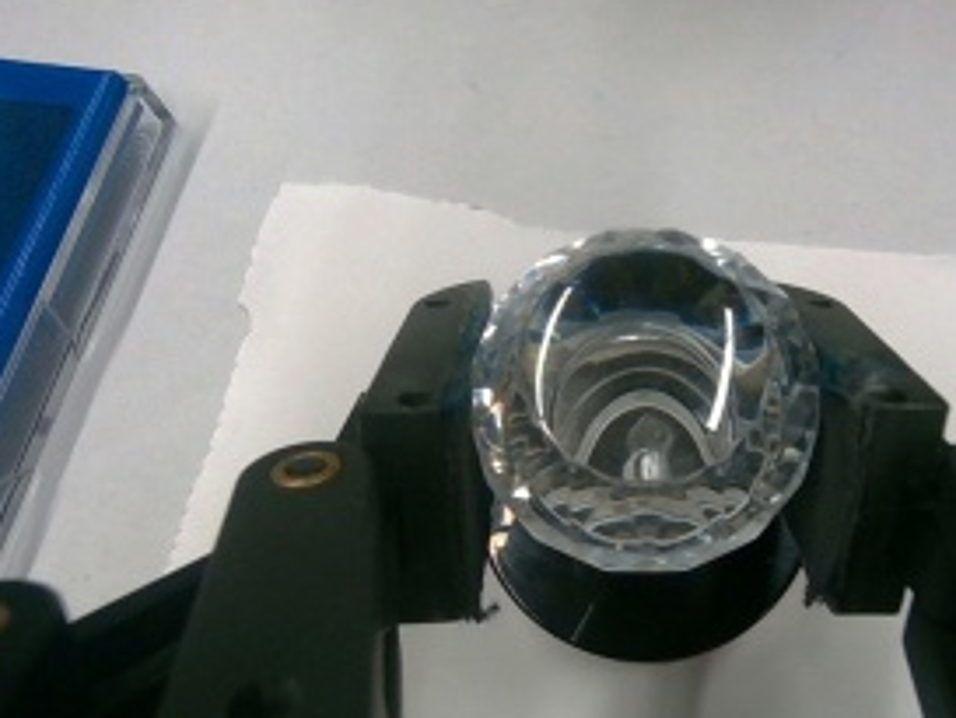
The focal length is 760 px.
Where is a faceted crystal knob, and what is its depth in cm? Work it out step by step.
Position in the image: (642, 369)
Edge pixels: (646, 232), (646, 569)
Size in the image = 569 - 232 = 337 px
Actual size ≈ 4.0 cm
Distance from the camera = focal length * actual size / size in the image = 760 * 4.0 / 337 = 9.0 cm
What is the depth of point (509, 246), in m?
0.15
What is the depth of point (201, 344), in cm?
14.8
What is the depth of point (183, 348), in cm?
14.8
